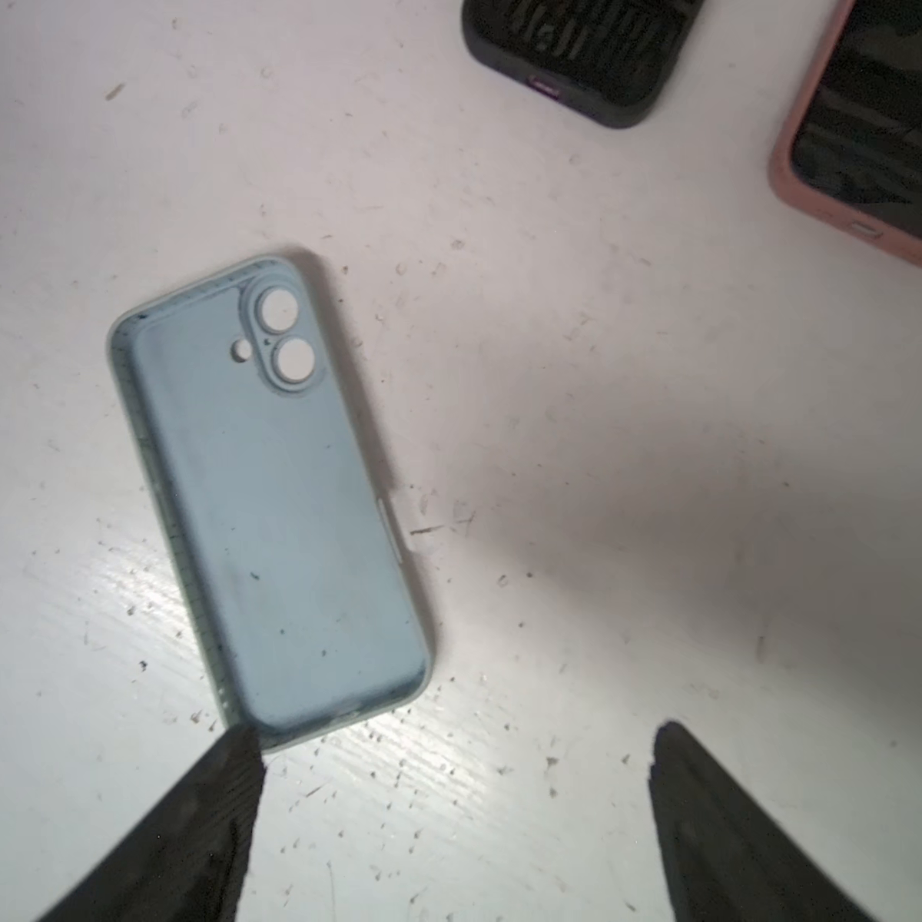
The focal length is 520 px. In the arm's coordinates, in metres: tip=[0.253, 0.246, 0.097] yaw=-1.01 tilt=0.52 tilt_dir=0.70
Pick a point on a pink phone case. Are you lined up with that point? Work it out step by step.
Pink phone case: at (789, 187)
Spot straight below the gripper: (471, 621)
Offset right in the picture: about 0.109 m
Offset up in the picture: about 0.137 m
Picture right, in the arm's axes = (cos(yaw), sin(yaw)) = (cos(-1.01), sin(-1.01)) = (0.532, -0.847)
Picture up, in the arm's axes = (-sin(yaw), cos(yaw)) = (0.847, 0.532)
Move = offset right * picture right + offset up * picture up = 0.109 * (0.532, -0.847) + 0.137 * (0.847, 0.532) = (0.174, -0.019) m
Goal = tip + move = (0.253, 0.246) + (0.174, -0.019) = (0.427, 0.227) m
Length of the move = sqrt(0.174^2 + (-0.019)^2) = 0.175 m
Lined up (within 0.02 m)? 0.175 >= 0.02, so no
